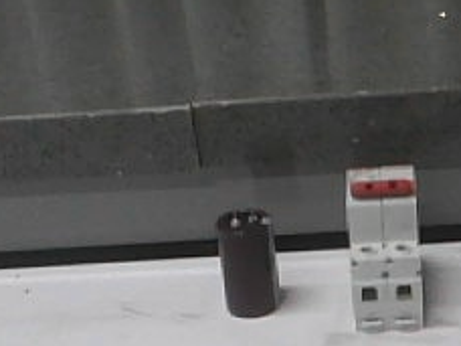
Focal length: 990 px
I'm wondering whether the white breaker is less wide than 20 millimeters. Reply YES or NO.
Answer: NO
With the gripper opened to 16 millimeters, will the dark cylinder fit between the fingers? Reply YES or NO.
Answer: NO
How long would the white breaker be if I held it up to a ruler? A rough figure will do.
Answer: around 81 millimeters
